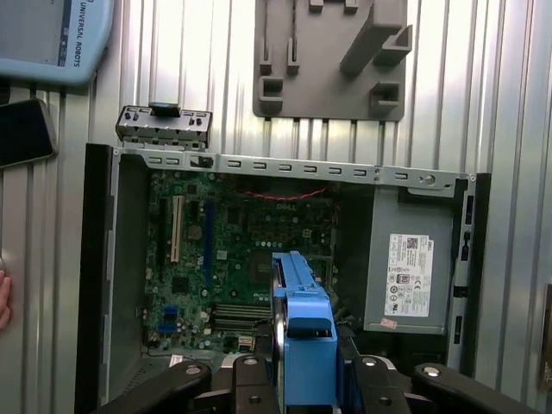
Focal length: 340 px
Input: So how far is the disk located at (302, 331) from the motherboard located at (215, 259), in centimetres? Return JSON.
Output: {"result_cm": 33.0}
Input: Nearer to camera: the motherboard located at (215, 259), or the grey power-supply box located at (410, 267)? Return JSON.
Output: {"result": "grey power-supply box"}
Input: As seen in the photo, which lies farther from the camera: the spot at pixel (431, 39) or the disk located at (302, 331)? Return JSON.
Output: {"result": "spot at pixel (431, 39)"}
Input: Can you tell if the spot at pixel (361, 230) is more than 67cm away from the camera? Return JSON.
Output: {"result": false}
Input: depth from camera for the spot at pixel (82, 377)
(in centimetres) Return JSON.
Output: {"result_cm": 29.8}
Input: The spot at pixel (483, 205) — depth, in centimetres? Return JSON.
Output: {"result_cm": 30.7}
